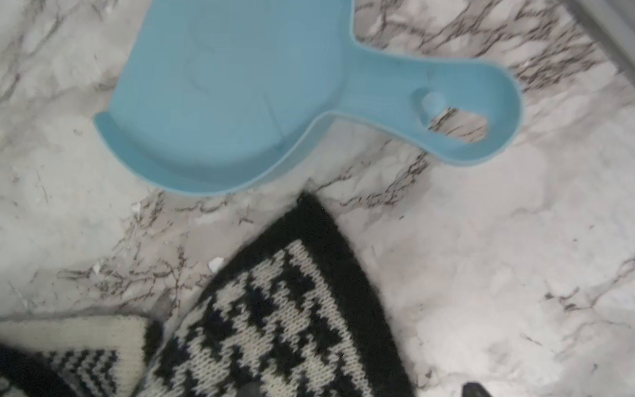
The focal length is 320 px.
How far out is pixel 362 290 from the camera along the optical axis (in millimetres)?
152

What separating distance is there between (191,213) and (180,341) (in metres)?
0.063

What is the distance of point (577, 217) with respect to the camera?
0.134m

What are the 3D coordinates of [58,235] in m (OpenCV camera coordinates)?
(-0.147, 0.021, 0.200)

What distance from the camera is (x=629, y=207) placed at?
0.425ft

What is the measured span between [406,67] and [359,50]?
23mm

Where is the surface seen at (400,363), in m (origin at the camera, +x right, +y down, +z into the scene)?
(0.040, 0.073, 0.143)

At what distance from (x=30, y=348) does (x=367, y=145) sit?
0.213 m

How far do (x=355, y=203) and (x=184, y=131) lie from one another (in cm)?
10.2

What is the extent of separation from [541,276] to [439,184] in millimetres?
62

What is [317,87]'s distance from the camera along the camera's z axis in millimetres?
171

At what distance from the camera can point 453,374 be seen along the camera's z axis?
138mm

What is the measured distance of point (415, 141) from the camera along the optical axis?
0.120m

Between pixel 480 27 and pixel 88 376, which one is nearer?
pixel 480 27

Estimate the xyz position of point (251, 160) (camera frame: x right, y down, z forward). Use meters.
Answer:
(-0.034, -0.018, 0.176)

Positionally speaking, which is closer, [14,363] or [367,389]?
[367,389]

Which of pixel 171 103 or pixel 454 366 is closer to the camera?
pixel 454 366

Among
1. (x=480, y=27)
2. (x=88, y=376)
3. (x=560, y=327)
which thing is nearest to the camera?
(x=560, y=327)

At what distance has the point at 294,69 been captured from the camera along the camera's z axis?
17.6cm

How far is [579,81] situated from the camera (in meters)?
0.142

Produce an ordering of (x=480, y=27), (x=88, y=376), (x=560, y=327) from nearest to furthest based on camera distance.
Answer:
(x=560, y=327)
(x=480, y=27)
(x=88, y=376)

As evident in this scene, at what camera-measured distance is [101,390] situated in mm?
178

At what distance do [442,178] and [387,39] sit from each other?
0.073 meters
